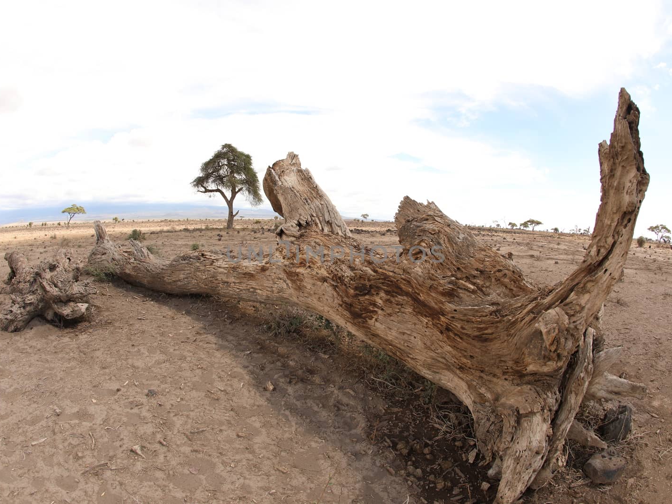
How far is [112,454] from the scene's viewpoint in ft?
9.93

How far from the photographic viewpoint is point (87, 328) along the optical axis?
4984 mm

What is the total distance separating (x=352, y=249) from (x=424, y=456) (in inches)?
88.6

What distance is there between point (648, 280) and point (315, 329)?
768 cm

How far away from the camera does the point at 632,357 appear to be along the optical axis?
466 centimetres

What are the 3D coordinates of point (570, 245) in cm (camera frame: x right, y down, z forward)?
(1010, -28, 1673)

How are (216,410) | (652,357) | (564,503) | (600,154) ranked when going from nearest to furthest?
(600,154), (564,503), (216,410), (652,357)

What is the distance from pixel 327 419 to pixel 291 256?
2.02 meters

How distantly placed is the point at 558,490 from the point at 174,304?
5253 millimetres

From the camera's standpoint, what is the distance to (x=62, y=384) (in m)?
3.78

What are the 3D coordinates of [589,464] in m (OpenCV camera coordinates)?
(2.03, 1.70, 3.12)

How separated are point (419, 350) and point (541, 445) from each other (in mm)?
1236

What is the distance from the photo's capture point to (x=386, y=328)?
12.8 ft

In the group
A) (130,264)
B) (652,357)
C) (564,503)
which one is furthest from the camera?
(130,264)

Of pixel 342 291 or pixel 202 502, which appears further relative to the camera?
pixel 342 291

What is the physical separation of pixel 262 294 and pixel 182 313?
1343mm

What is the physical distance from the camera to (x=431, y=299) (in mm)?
3476

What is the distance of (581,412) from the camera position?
3613 mm

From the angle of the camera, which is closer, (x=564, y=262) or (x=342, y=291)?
(x=342, y=291)

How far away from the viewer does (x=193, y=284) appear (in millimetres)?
5971

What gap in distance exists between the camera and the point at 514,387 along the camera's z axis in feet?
9.82

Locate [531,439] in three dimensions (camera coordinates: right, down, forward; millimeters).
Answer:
(1376, 1322, 2740)

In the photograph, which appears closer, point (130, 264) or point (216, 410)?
point (216, 410)
